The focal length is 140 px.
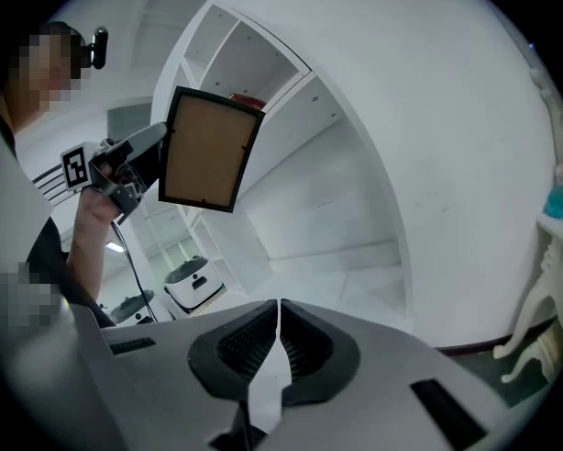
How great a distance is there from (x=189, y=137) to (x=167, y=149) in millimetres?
41

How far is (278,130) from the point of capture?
297 mm

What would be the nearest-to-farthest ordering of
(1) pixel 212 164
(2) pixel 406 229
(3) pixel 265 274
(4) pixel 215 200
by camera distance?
(2) pixel 406 229, (1) pixel 212 164, (4) pixel 215 200, (3) pixel 265 274

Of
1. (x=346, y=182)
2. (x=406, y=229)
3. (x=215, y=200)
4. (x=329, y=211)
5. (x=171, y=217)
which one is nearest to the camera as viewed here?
(x=406, y=229)

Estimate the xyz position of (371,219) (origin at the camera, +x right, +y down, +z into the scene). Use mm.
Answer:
(300, -23, 414)

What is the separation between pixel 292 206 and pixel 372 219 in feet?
1.038

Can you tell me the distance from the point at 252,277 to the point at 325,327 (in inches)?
28.73

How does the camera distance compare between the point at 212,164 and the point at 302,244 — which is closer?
the point at 212,164

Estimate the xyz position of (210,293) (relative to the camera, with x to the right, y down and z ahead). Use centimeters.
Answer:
(-71.5, 68.0, 120.8)

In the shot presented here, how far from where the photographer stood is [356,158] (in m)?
0.378

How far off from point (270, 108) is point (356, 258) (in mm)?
535

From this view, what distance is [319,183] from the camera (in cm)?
48.3

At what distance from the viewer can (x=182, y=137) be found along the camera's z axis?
17.3 centimetres

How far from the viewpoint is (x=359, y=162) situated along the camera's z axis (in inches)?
14.82

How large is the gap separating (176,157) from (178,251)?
4.456m

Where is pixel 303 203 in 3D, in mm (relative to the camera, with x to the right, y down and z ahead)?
(91, -89, 554)

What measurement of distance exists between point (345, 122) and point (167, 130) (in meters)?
0.453

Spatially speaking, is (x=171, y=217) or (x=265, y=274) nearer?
(x=265, y=274)

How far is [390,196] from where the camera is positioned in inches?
7.01

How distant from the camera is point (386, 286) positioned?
0.331m

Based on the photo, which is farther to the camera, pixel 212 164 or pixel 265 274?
pixel 265 274

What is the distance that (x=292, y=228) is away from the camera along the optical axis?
2.088ft

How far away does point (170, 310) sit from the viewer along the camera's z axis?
1.148 meters
